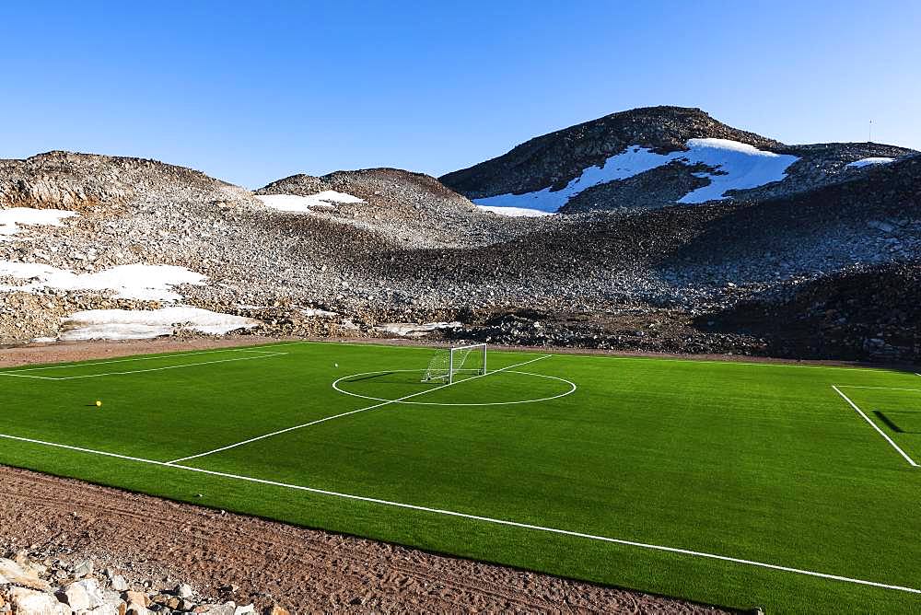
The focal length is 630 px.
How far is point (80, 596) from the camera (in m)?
5.182
